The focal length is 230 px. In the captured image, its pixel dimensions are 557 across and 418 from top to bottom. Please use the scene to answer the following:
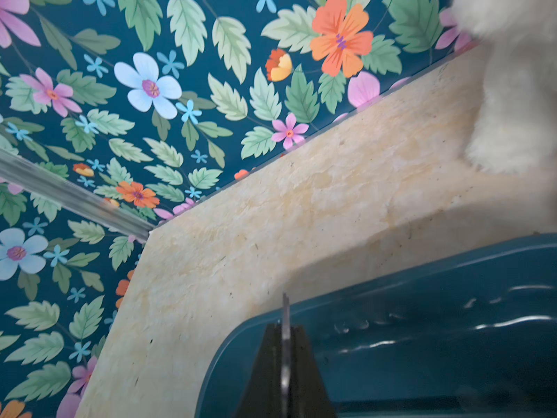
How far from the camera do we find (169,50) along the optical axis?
0.992 ft

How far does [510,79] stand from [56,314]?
2.275 feet

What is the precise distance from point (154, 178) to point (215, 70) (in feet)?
0.832

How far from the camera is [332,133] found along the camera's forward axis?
328mm

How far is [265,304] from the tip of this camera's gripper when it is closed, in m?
0.161

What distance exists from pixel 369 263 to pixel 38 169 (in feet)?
2.037

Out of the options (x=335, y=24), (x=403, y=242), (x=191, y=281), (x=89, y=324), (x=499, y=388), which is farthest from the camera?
(x=89, y=324)

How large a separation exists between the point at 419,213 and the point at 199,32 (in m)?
0.312

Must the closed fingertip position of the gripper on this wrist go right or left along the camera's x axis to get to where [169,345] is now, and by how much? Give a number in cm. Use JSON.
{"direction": "left", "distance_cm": 14.7}

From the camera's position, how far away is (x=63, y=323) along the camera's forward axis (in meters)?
0.462

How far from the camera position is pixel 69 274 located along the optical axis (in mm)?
488

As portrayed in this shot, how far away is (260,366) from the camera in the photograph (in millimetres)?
72

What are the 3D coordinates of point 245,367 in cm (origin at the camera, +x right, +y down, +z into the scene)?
(-2.2, 10.0, 16.1)

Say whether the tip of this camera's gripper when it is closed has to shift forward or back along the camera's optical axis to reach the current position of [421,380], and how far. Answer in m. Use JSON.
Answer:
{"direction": "forward", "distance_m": 0.045}

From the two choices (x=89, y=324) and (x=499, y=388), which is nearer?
(x=499, y=388)

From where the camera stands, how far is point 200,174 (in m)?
0.454

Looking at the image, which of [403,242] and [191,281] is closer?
[403,242]

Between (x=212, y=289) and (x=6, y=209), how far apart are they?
44.8 centimetres

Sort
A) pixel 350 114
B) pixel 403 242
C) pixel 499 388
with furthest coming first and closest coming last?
pixel 350 114, pixel 403 242, pixel 499 388

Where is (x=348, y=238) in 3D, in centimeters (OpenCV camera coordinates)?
(6.9, 2.6, 22.6)

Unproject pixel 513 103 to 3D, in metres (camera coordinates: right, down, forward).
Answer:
(0.144, -0.060, 0.139)

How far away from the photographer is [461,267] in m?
0.106

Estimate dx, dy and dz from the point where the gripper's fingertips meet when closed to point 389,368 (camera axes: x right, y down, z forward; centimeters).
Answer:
(7.0, 4.8, 5.7)

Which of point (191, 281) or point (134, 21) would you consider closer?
point (134, 21)

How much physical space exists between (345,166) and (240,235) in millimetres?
169

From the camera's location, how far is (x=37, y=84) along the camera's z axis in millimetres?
345

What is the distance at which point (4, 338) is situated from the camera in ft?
1.323
